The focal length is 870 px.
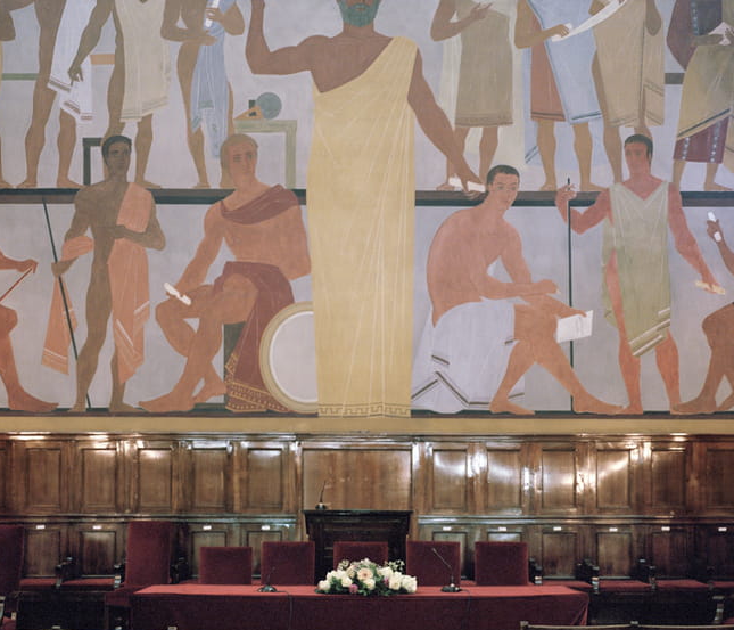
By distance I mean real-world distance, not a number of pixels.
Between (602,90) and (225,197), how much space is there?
4.20 meters

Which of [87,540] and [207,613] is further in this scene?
[87,540]

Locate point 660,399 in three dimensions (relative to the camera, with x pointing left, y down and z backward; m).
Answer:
(-3.10, 0.89, -9.22)

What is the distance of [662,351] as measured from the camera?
30.4ft

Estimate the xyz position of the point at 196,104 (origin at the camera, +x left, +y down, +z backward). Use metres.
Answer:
(1.84, -2.26, -9.41)

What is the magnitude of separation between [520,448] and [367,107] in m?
3.98

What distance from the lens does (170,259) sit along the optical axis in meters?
9.29

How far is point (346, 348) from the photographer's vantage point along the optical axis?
923cm

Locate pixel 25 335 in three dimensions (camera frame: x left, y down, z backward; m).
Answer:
(3.63, 0.22, -9.21)

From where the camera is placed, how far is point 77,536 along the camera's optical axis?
355 inches

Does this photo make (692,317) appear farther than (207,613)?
Yes

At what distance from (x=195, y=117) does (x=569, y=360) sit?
4.76 m

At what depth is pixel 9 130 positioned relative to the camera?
941cm

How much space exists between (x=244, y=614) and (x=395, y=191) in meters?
5.18

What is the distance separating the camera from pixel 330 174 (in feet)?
30.8

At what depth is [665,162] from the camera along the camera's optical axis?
9462 millimetres

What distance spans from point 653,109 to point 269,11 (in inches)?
169

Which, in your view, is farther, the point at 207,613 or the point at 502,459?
the point at 502,459

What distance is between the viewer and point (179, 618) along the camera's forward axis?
18.0ft

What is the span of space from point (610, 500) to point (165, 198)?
5700 millimetres

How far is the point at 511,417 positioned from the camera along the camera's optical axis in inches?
361
